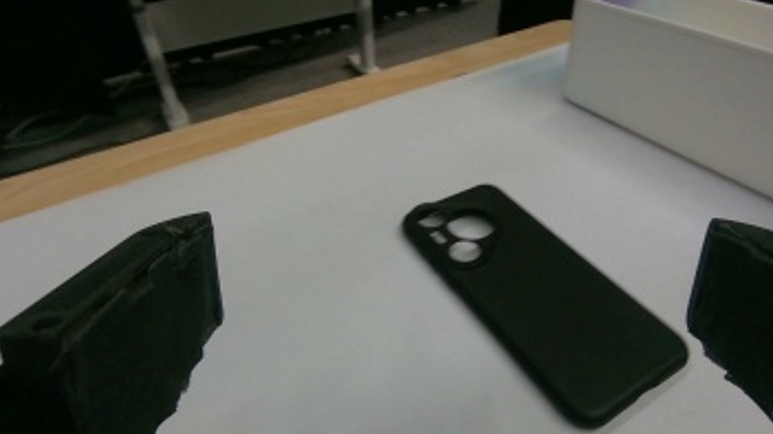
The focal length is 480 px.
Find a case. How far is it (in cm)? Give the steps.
Position in the image: (542, 298)
Opposite edges: (443, 198), (639, 395)
Span in the image = sqrt((639 - 443)^2 + (395 - 198)^2) = 278 px
Actual span ≈ 15.8 cm
Distance = focal length * actual span / span in the image = 480 * 15.8 / 278 = 27.3 cm
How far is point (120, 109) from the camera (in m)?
1.717
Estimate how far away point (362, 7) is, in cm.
174.4
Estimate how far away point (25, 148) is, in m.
1.520
